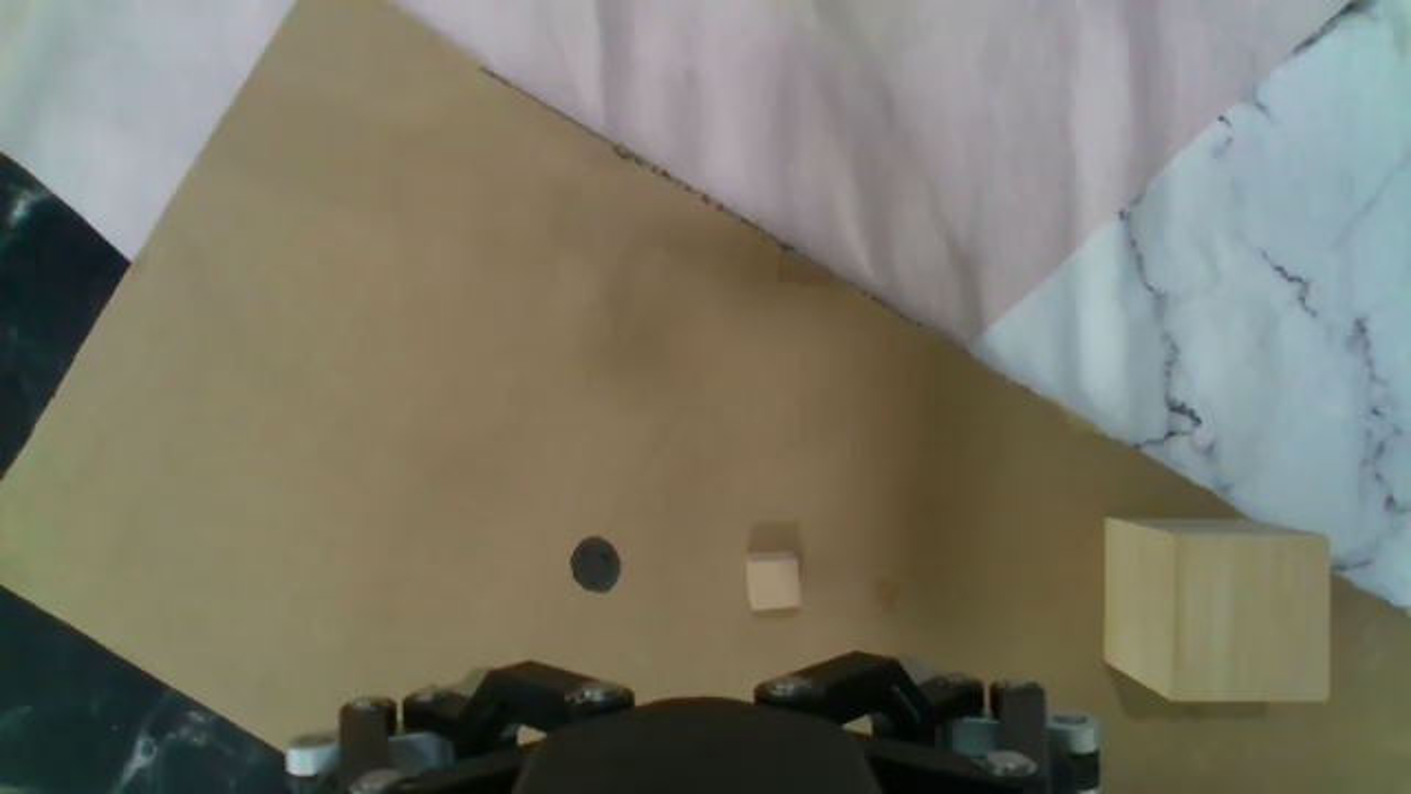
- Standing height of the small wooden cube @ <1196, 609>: 6.1 centimetres
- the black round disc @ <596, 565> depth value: 41.7 centimetres
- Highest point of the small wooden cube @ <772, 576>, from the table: 2.2 centimetres
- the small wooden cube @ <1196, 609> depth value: 36.1 centimetres
